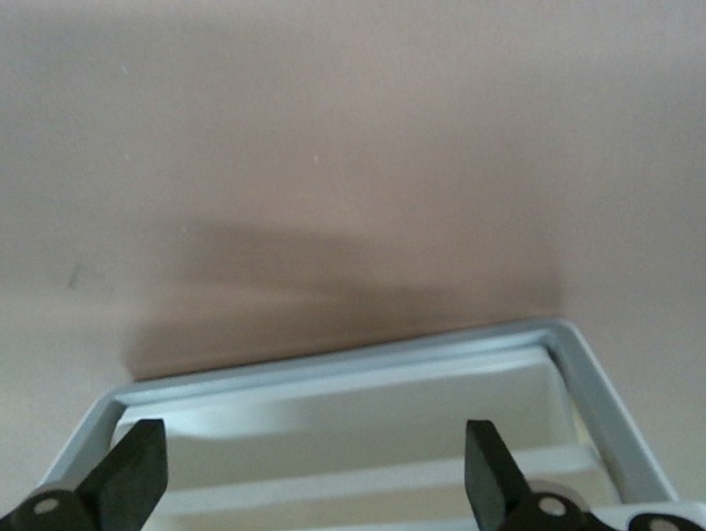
Question: What distance is the drawer at x=356, y=388 from the camera at?
Answer: around 28.4 centimetres

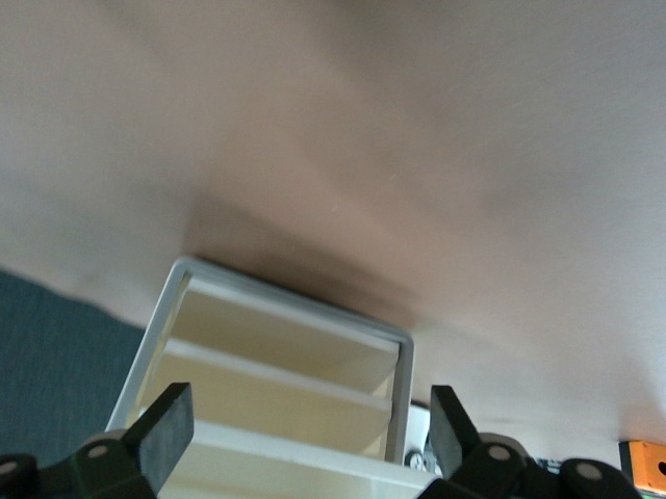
Question: What distance is the point at x=488, y=31 from the camera at?
Answer: around 15.4 centimetres

